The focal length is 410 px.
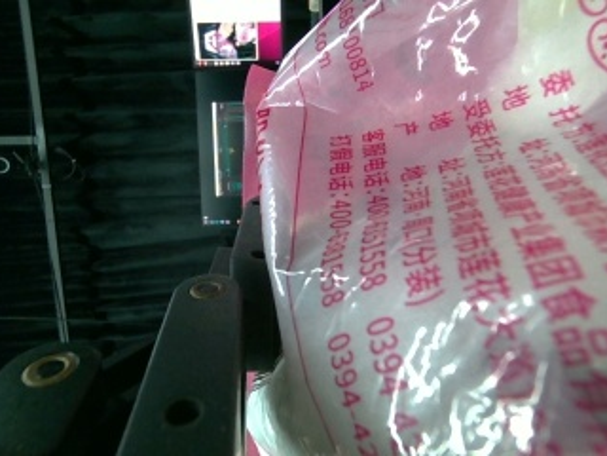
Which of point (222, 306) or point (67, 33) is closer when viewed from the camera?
point (222, 306)

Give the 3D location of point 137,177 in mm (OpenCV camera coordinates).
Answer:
(-1207, -365, 2973)

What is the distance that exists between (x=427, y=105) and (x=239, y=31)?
2400mm

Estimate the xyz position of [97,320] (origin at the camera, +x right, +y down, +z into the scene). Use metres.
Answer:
(-1.573, 0.704, 3.112)

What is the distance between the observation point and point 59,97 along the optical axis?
2.93 m

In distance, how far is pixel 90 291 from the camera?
10.176 feet

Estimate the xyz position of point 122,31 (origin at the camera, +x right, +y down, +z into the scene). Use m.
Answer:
(-1.268, -1.374, 2.848)

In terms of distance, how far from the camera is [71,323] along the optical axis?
10.290 ft

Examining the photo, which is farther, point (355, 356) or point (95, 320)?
point (95, 320)

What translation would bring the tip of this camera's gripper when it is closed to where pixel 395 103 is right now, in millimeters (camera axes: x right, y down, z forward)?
(18, -38, 6)

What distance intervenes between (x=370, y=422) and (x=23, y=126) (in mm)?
3632

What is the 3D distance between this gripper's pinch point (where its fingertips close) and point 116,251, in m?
3.25

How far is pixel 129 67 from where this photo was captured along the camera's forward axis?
289.4 cm

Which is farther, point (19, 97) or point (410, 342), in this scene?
point (19, 97)

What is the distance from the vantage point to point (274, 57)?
7.391 ft

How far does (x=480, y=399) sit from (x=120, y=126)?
10.728ft

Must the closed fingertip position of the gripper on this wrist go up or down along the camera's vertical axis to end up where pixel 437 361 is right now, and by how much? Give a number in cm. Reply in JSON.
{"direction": "down", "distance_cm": 1.9}

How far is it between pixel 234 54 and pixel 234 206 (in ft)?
2.75

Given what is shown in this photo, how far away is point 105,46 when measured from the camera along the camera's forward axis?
289.0 centimetres

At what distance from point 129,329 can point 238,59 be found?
2125 mm

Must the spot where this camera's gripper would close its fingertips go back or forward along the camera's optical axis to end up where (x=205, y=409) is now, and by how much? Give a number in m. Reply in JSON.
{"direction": "back", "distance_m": 0.056}

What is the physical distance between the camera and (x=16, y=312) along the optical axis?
10.361ft

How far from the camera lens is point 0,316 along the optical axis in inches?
124.72

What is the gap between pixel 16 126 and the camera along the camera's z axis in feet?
9.71

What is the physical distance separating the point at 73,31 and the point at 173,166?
1167mm
